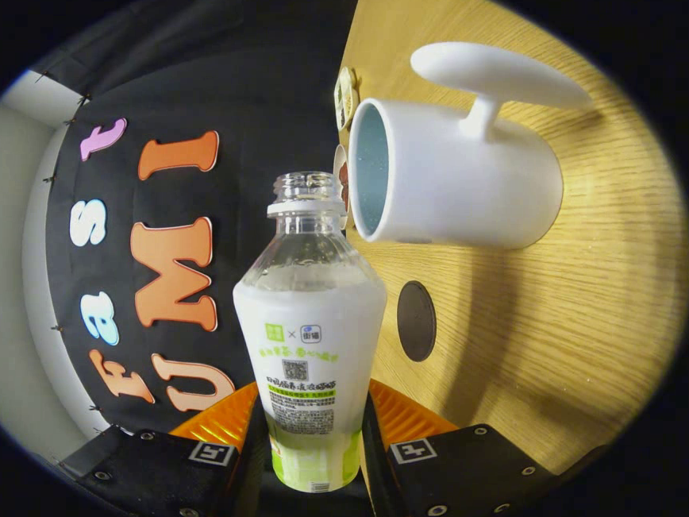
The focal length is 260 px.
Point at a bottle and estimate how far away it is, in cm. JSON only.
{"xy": [309, 292], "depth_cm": 8.0}
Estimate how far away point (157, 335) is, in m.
0.706
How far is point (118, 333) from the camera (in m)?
0.717
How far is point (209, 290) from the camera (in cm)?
68.5
